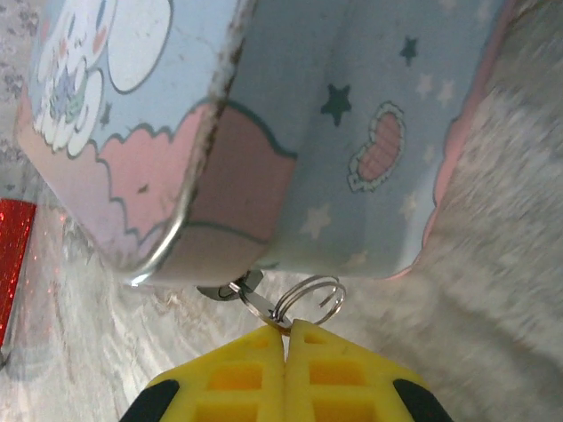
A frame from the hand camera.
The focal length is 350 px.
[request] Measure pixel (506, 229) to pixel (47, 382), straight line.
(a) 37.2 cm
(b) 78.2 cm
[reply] a
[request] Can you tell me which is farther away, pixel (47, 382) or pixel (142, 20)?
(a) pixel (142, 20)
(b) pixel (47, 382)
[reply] b
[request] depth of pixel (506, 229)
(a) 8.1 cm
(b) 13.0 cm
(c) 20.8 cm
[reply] a
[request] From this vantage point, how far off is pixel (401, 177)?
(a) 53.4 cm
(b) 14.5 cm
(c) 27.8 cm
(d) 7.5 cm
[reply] d
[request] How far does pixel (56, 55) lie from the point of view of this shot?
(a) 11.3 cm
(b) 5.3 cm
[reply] a
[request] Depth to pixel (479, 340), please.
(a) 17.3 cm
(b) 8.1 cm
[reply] b
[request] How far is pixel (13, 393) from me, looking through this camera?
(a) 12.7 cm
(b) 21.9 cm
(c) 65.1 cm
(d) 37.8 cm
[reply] d
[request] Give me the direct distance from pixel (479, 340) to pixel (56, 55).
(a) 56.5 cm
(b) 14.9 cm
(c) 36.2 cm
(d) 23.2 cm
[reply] b
